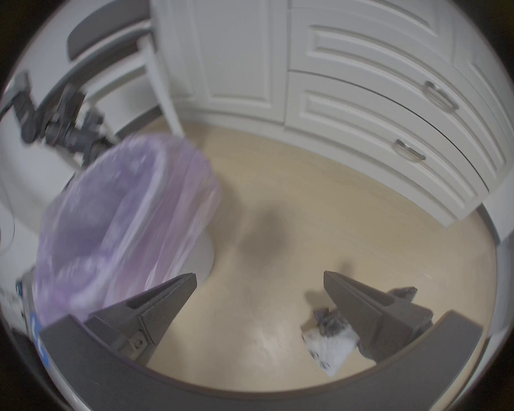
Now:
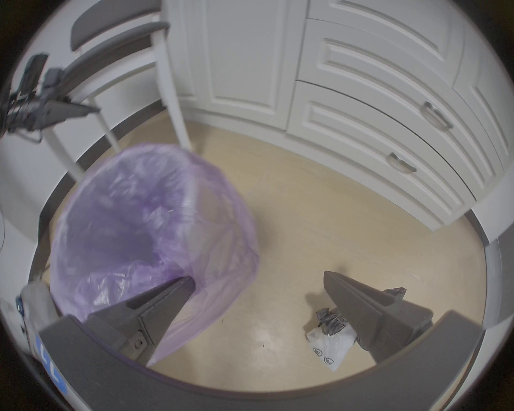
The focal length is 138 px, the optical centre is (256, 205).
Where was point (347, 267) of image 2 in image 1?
[352, 264]
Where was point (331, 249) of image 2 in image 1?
[333, 244]
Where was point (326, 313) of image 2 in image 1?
[325, 313]
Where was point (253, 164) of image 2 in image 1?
[252, 159]
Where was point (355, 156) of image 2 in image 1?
[357, 145]
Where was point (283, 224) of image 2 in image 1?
[282, 218]
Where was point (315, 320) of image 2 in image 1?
[313, 320]
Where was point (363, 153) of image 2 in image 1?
[366, 141]
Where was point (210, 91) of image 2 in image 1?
[207, 90]
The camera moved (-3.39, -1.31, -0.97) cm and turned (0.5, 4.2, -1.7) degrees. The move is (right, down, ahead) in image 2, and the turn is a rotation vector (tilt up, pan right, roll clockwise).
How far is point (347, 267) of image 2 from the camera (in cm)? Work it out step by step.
Match in image 1: (352, 264)
Lens distortion: too large to triangulate
Estimated depth ≈ 29.9 cm
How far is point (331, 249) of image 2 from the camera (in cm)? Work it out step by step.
Match in image 1: (333, 244)
Lens distortion: too large to triangulate
Estimated depth ≈ 32.6 cm
